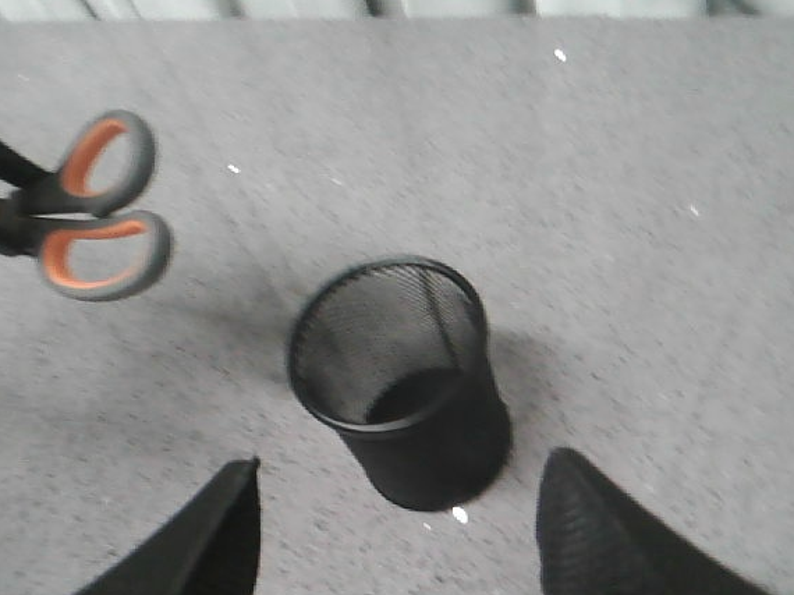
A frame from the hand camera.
Prompt: Test item: indicate whether the scissors is located left or right of the gripper.
Response: left

Prompt: What's the along-axis gap between the gripper tips and the scissors?
Response: Roughly 20.1 cm.

Prompt: Relative to the claw's center line in the wrist camera, how far up or down is the scissors?
Response: Roughly 0.3 cm up.

